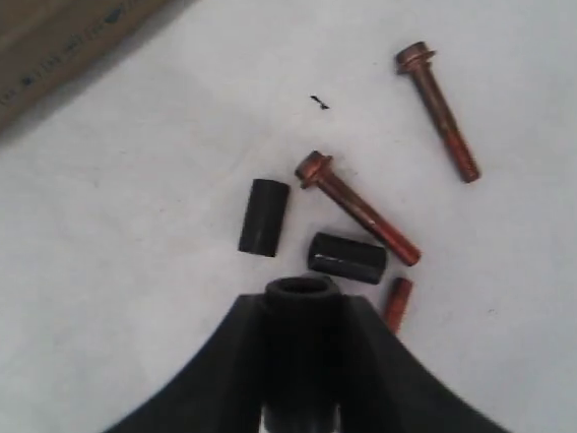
Prompt: i need the depth for the point at (268, 229)
Response: 8.2 inches

Prompt: Depth-wise, which is further back, the point at (303, 359) or the point at (47, 309)?
Response: The point at (47, 309)

Prompt: how far apart the point at (268, 229) and the point at (487, 156)
Response: 4.8 inches

Prompt: What's the camera's distance to the point at (171, 130)?
Response: 9.0 inches

Prompt: Camera-to-point at (487, 156) range?
Response: 9.9 inches

Prompt: Estimate depth: the point at (147, 237).
Response: 8.9 inches

